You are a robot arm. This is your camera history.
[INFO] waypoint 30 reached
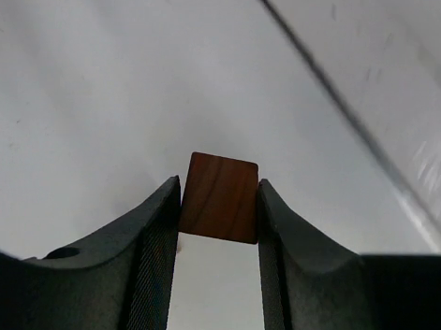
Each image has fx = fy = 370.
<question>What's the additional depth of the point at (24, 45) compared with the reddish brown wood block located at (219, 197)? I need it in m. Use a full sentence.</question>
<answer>From the viewpoint, the point at (24, 45) is farther than the reddish brown wood block located at (219, 197) by approximately 0.370 metres.</answer>
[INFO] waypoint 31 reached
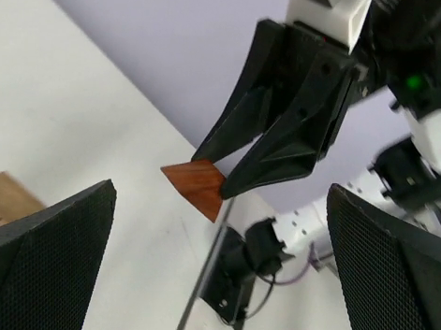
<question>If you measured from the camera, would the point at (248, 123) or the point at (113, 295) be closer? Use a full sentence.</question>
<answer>Between the point at (248, 123) and the point at (113, 295), the one that comes first in depth is the point at (248, 123).</answer>
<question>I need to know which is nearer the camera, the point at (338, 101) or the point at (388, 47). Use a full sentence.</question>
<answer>Looking at the point at (338, 101) and the point at (388, 47), what sits nearer the lens is the point at (338, 101).</answer>
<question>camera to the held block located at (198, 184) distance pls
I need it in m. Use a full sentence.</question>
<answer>The held block located at (198, 184) has a depth from the camera of 0.256 metres.</answer>
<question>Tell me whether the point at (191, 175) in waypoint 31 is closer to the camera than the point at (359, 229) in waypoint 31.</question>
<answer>No.</answer>
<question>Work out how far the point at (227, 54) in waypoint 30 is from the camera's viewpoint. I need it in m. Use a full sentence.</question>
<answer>In camera coordinates, the point at (227, 54) in waypoint 30 has a depth of 0.423 metres.</answer>
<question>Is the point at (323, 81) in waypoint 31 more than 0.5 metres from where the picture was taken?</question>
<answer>No.</answer>
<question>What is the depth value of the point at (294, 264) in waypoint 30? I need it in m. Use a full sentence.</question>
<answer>Along the camera's viewing axis, the point at (294, 264) in waypoint 30 is 0.070 metres out.</answer>
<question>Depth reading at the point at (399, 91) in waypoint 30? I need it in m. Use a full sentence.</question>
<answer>From where the picture was taken, the point at (399, 91) in waypoint 30 is about 0.360 metres away.</answer>
